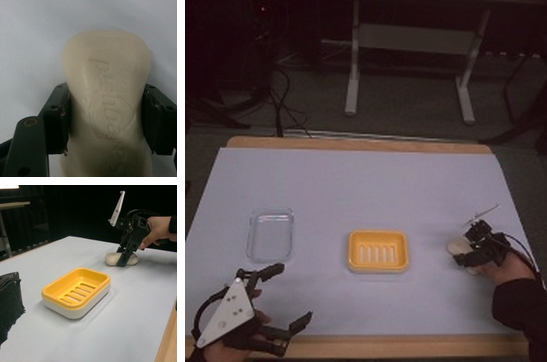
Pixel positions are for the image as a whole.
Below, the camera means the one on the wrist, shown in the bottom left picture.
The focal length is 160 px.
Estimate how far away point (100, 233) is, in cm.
93.2
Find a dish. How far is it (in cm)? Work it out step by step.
Pixel: (77, 290)
Opposite edges: (51, 309), (108, 275)
Size in pixels = √((108 − 51)² + (309 − 275)²) = 66 px
Actual size ≈ 13.6 cm
Depth = focal length × actual size ÷ size in pixels = 160 × 13.6 ÷ 66 = 33.0 cm
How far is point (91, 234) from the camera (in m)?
0.980
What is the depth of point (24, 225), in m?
2.483
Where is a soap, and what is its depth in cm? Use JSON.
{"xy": [110, 259], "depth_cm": 45.4}
